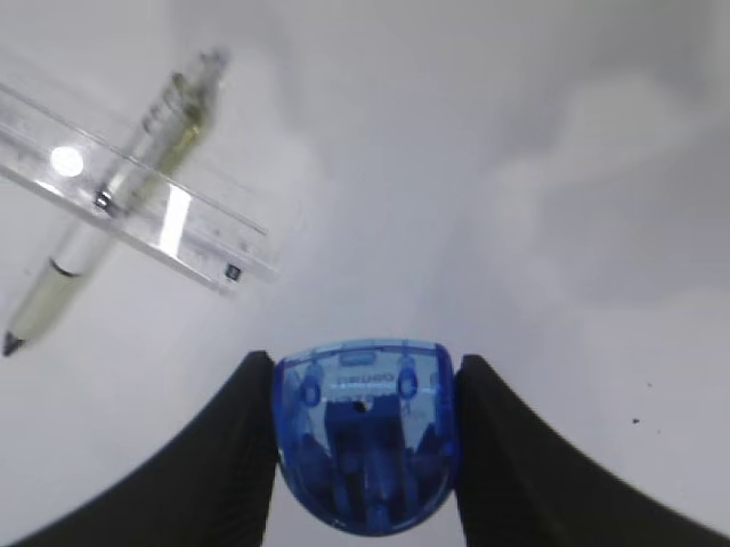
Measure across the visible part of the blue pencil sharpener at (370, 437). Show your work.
Real span ≈ 3.4 cm
Opposite edges: (279, 444), (455, 431)
Span in pixels = √((455 − 279)² + (444 − 431)²) = 176 px
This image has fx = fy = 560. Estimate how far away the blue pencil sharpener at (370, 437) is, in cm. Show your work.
Distance from the camera = focal length × real span / span in pixels = 560 × 3.4 / 176 = 10.8 cm
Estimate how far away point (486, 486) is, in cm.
9.0
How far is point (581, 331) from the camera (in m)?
0.194
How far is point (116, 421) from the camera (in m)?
0.242
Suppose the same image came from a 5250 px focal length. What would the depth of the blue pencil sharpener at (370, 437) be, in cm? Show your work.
Distance from the camera = focal length × real span / span in pixels = 5250 × 3.4 / 176 = 101.4 cm
